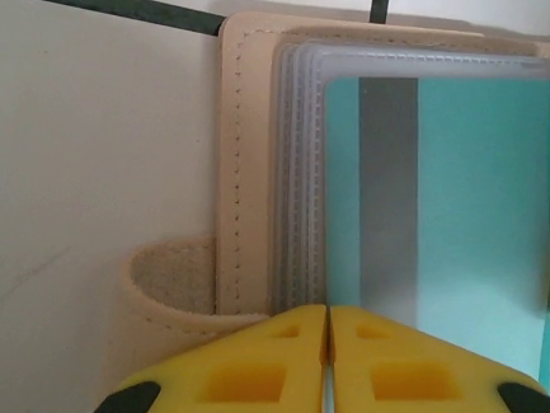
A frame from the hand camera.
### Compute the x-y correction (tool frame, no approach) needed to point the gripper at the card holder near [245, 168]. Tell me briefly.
16 mm to the left and 26 mm up, roughly.

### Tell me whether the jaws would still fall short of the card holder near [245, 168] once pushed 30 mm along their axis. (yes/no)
No

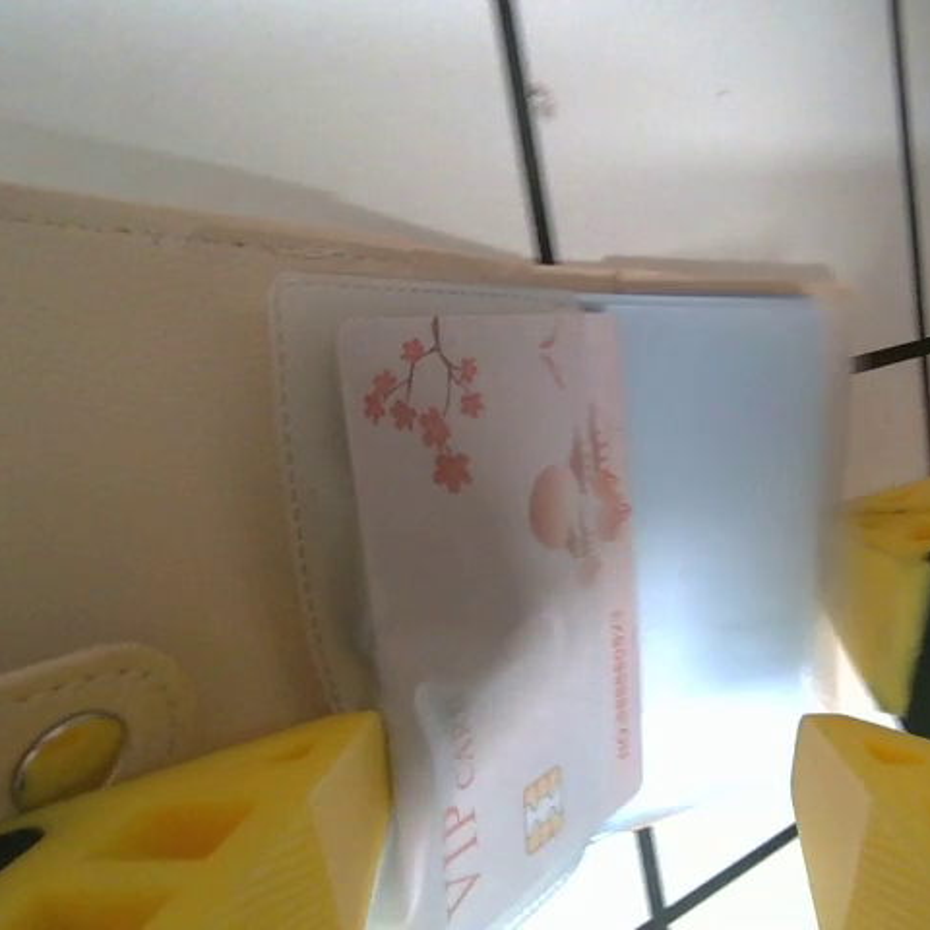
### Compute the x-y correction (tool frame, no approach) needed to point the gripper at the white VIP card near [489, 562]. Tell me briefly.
15 mm to the left and 12 mm up, roughly.

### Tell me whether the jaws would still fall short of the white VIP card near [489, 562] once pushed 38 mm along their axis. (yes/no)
No

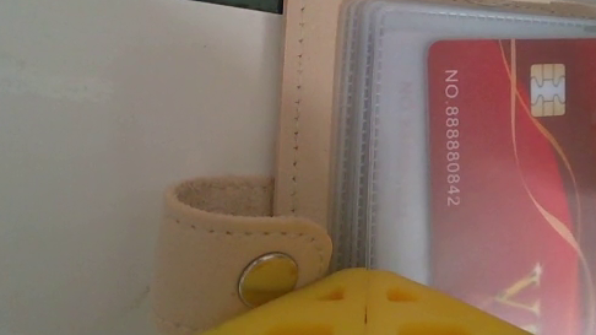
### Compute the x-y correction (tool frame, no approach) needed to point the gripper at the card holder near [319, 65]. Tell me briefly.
10 mm to the left and 38 mm up, roughly.

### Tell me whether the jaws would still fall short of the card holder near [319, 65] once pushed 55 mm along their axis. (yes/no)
No

